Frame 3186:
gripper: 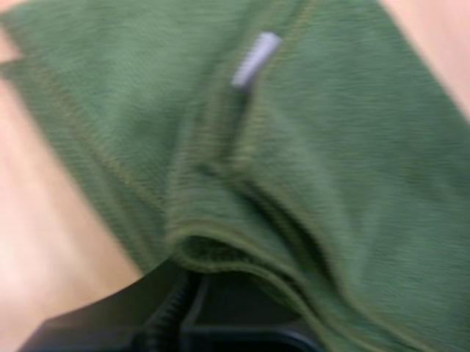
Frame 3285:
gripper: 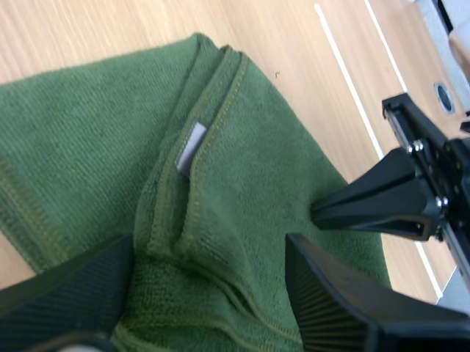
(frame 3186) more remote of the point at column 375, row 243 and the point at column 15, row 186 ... point at column 375, row 243
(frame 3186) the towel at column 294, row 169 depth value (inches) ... 5.3
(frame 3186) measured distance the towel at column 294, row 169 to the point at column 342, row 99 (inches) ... 2.1
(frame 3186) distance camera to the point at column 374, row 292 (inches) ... 5.7
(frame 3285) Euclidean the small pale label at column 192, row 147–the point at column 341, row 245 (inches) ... 5.3
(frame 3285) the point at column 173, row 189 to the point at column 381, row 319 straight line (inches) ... 4.1
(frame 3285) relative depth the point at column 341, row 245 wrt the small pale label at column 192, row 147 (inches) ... 2.5
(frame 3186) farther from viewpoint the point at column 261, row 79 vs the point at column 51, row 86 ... point at column 261, row 79
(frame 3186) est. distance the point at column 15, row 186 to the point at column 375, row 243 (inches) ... 6.6
